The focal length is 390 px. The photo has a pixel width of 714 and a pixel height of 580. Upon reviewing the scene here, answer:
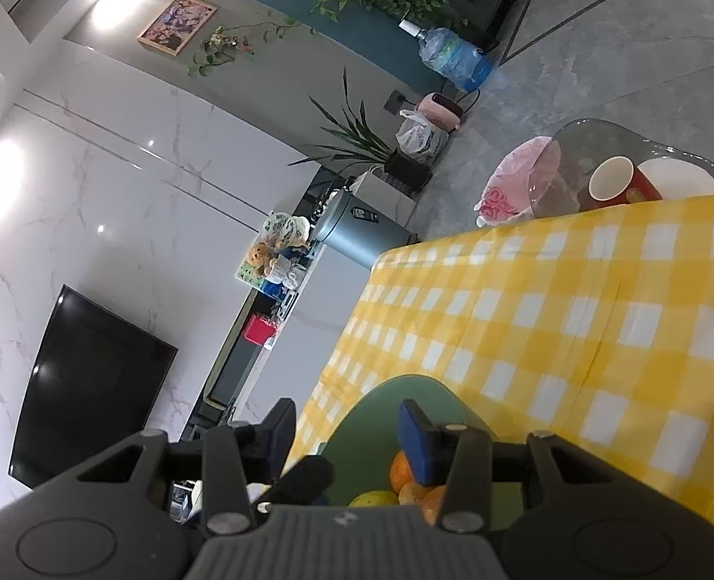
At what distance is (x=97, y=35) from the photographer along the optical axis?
1.655 m

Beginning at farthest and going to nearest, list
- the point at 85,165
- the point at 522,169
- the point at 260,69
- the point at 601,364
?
the point at 260,69 → the point at 85,165 → the point at 522,169 → the point at 601,364

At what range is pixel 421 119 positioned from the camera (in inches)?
77.46

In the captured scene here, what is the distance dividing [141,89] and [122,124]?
0.747ft

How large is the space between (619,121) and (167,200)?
6.405 feet

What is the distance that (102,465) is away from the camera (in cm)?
6.4

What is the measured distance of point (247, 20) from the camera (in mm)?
1924

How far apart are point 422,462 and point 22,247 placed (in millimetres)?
2354

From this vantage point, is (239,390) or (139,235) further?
(239,390)

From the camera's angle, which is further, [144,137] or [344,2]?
[344,2]

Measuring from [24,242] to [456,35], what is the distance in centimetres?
265.6

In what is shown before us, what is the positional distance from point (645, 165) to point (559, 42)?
1.370 m

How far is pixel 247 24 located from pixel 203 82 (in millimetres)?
471

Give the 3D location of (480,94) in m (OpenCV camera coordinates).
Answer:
(0.683, -1.080, 1.947)

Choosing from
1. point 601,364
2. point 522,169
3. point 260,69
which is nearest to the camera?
point 601,364

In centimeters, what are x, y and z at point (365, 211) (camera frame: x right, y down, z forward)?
(3.7, -32.8, 165.4)

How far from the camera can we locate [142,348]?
173.3 cm

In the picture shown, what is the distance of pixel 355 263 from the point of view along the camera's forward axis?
6.069 feet

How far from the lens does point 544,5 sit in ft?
5.658

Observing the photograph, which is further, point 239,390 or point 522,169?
point 239,390

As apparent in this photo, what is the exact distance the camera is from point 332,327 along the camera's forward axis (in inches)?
72.55

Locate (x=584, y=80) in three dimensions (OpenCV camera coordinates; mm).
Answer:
(802, -749, 1101)

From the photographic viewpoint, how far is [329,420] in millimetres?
548
